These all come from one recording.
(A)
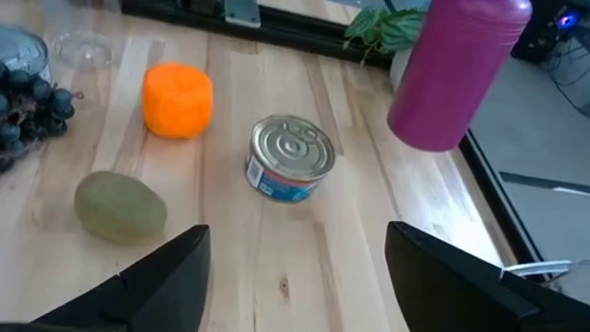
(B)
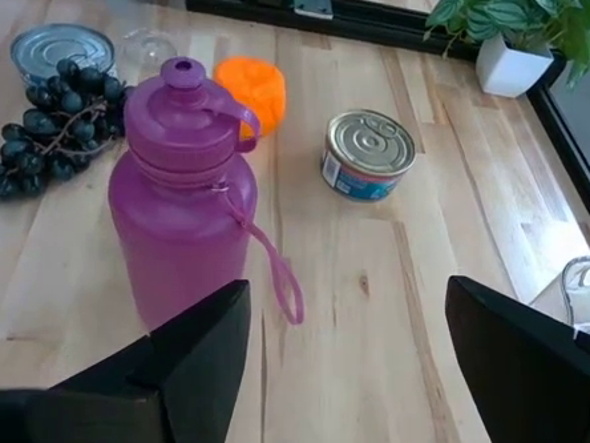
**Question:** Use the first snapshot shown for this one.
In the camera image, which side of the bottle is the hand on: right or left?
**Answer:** Left

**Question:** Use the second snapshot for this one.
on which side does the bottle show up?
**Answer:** Left

